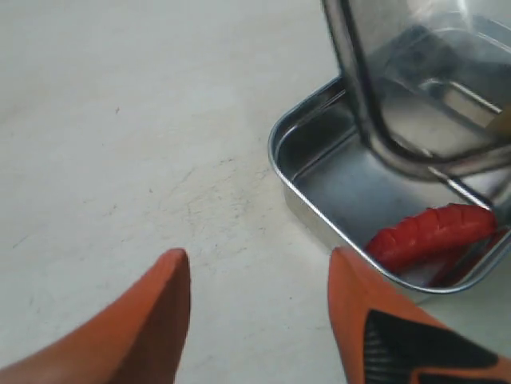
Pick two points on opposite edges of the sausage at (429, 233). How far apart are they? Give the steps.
Real size ≈ 3.1 cm
Opposite edges: (421, 212), (439, 256)
Apparent size = sqrt((439 - 421)^2 + (256 - 212)^2) = 48 px
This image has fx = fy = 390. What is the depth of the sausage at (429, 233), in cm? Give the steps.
Distance = focal length * real size / apparent size = 390 * 3.1 / 48 = 25.2 cm
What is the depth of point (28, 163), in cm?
34.0
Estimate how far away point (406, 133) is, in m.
0.311
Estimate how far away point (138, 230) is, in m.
0.299
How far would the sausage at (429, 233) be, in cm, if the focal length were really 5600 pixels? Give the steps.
Distance = focal length * real size / apparent size = 5600 * 3.1 / 48 = 361.7 cm
